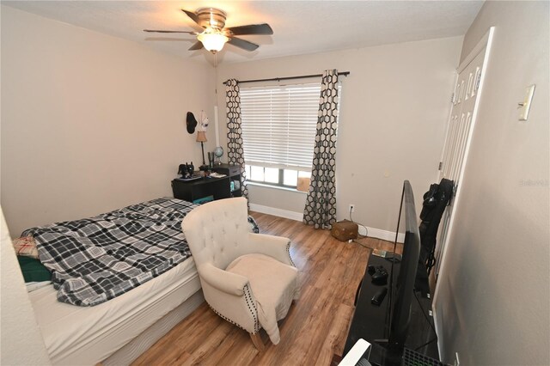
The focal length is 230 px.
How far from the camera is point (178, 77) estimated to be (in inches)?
136

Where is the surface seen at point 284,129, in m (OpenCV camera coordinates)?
(0.16, -0.85, 3.67)

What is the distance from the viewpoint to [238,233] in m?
2.09

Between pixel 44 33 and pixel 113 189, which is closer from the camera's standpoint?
pixel 44 33

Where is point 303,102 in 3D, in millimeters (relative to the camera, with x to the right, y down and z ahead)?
(426, -1189, 3418)

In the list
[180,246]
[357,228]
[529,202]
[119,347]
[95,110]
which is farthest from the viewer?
[357,228]

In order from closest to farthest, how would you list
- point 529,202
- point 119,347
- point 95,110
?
1. point 529,202
2. point 119,347
3. point 95,110

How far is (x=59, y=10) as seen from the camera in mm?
2053

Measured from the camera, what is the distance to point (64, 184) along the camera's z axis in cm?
246

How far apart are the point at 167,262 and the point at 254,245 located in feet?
2.41

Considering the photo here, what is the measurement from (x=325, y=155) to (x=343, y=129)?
0.44m

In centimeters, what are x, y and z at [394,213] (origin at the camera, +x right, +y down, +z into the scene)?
(161, 41, 311)

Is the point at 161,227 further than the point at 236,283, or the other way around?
the point at 161,227

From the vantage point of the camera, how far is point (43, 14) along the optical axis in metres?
2.12

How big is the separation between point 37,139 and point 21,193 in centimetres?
54

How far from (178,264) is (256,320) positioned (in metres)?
0.76

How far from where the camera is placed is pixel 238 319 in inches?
62.9

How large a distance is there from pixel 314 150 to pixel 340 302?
200 centimetres

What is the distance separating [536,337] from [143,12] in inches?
120

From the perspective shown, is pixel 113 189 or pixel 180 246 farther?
pixel 113 189

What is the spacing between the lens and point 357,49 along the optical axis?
9.65ft

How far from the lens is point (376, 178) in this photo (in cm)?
313

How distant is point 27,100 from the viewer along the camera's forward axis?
216cm
